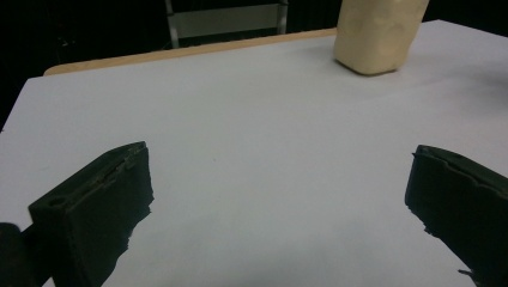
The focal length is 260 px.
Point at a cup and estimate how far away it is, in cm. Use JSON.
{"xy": [378, 32], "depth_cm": 31.8}
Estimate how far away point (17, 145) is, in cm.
23.9
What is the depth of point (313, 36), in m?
0.551
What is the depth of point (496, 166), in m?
0.223
